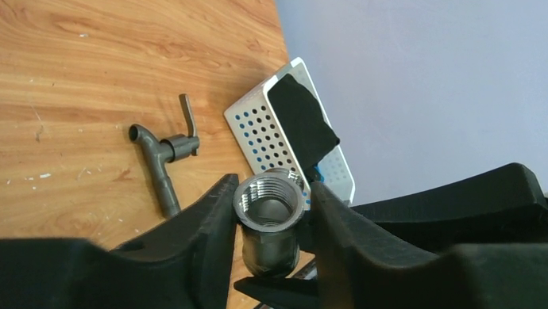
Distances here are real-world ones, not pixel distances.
From the spot at pixel (355, 268), how far is the spot at pixel (366, 231)?
=> 28 millimetres
From the spot at pixel (487, 93), how far is the spot at pixel (183, 146)?
=> 628 millimetres
From the spot at pixel (358, 224), how far is the spot at pixel (533, 229)?
=> 88 millimetres
I want to know how far the spot at pixel (355, 268) is from the camera.
=> 64 millimetres
